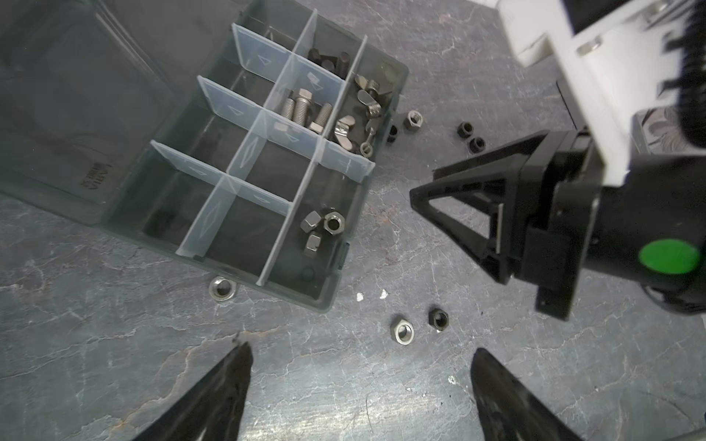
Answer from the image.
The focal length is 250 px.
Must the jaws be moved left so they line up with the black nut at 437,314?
No.
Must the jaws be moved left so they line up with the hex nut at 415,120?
No.
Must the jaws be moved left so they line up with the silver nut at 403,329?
No.
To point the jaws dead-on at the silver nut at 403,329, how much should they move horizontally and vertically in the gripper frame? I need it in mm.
Right 52 mm, then down 152 mm.
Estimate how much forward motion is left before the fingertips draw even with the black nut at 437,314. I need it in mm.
Approximately 151 mm.
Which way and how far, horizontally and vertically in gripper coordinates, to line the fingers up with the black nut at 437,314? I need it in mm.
Right 93 mm, then down 140 mm.
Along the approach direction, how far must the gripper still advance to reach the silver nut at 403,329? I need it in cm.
Approximately 14.1 cm.
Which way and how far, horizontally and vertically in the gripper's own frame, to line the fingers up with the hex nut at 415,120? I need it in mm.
Right 85 mm, then up 45 mm.
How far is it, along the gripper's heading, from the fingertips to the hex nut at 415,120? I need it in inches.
Approximately 12.7 in.
